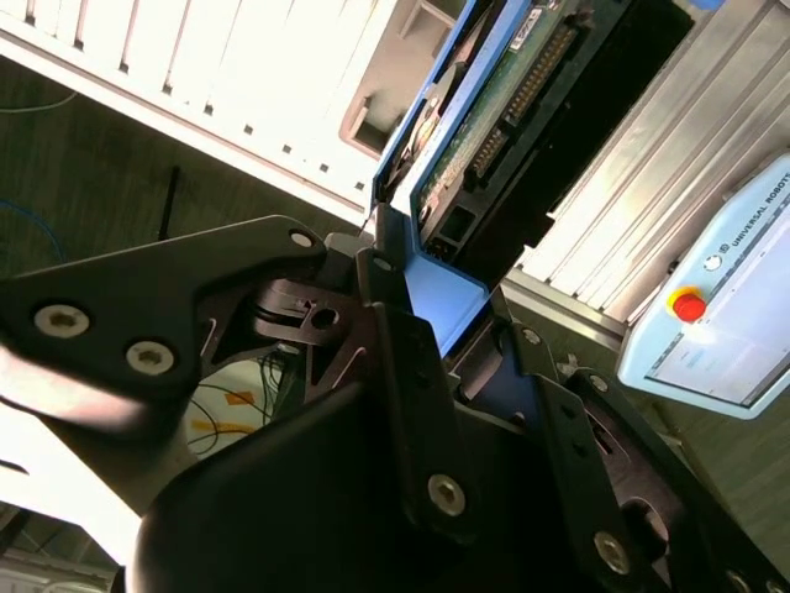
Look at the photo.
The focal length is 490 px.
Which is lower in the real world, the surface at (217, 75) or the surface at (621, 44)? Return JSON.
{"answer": "surface at (217, 75)"}
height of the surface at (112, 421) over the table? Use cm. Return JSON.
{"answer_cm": 43.5}
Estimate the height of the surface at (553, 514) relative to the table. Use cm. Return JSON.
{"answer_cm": 43.4}
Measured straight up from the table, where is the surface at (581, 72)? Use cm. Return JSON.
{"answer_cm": 36.2}
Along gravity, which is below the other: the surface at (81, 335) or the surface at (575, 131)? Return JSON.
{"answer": "surface at (575, 131)"}
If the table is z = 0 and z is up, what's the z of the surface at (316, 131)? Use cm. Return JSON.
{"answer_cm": 0.0}
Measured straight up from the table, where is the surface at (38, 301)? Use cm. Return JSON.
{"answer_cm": 42.5}
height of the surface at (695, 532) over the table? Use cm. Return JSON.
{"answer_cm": 42.8}
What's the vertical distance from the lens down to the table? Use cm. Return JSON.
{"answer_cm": 48.2}
